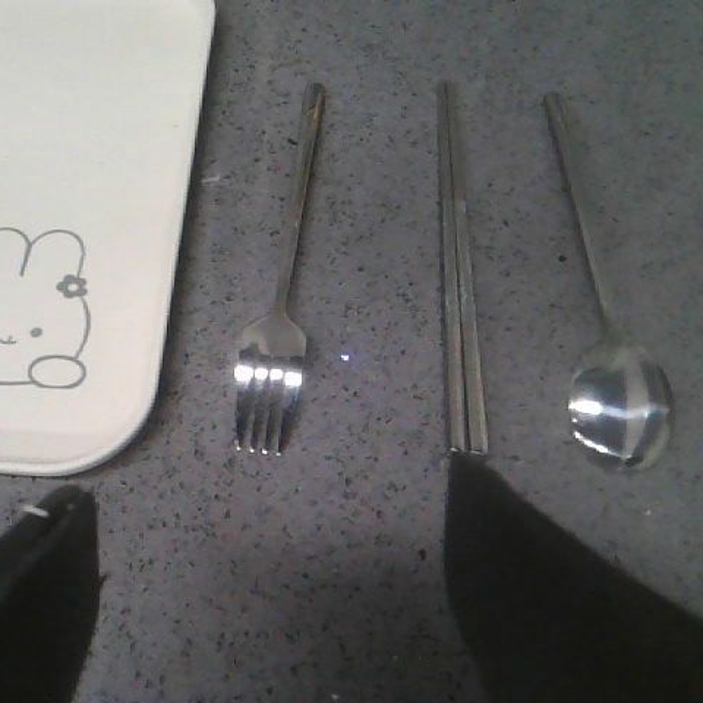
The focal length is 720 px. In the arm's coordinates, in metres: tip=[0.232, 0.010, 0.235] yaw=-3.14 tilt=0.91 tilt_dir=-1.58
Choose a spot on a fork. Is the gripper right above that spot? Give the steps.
Fork: pixel (271, 359)
Going straight down, the gripper lands at: (276, 653)
Offset right in the image ≈ 0.000 m
Offset up in the image ≈ 0.100 m
Image right, in the arm's axes = (cos(yaw), sin(yaw)) = (cos(-3.14), sin(-3.14)) = (-1.000, -0.002)
Image up, in the arm's axes = (-sin(yaw), cos(yaw)) = (0.002, -1.000)
Move = offset right * image right + offset up * image up = 0.000 * (-1.000, -0.002) + 0.100 * (0.002, -1.000) = (0.000, -0.100) m
Goal = tip + move = (0.232, 0.010) + (0.000, -0.100) = (0.232, -0.090) m
Length of the move = sqrt(0.000^2 + (-0.100)^2) = 0.100 m
Lined up (within 0.02 m)? 0.100 >= 0.02, so no
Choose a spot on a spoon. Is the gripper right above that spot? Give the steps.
Spoon: pixel (620, 394)
Going straight down, the gripper lands at: (276, 653)
Offset right in the image ≈ 0.126 m
Offset up in the image ≈ 0.085 m
Image right, in the arm's axes = (cos(yaw), sin(yaw)) = (cos(-3.14), sin(-3.14)) = (-1.000, -0.002)
Image up, in the arm's axes = (-sin(yaw), cos(yaw)) = (0.002, -1.000)
Move = offset right * image right + offset up * image up = 0.126 * (-1.000, -0.002) + 0.085 * (0.002, -1.000) = (-0.126, -0.085) m
Goal = tip + move = (0.232, 0.010) + (-0.126, -0.085) = (0.106, -0.075) m
Length of the move = sqrt((-0.126)^2 + (-0.085)^2) = 0.152 m
Lined up (within 0.02 m)? 0.152 >= 0.02, so no
